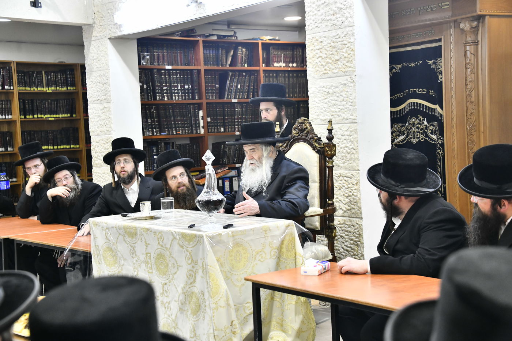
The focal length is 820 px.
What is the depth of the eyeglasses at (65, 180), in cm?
655.0
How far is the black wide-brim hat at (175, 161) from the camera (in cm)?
600.0
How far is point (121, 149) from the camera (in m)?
6.032
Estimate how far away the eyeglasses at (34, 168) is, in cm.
655.0
